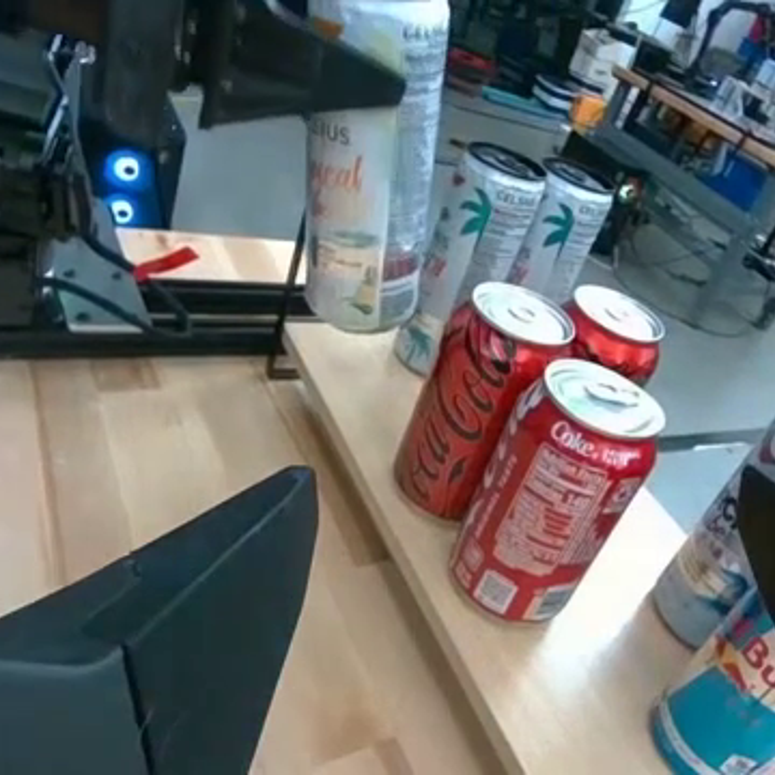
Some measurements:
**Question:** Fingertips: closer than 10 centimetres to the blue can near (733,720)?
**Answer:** No.

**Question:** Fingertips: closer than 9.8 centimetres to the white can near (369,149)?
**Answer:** No.

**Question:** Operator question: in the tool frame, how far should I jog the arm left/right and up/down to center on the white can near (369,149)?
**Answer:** 5.7 centimetres left, 4.3 centimetres up.

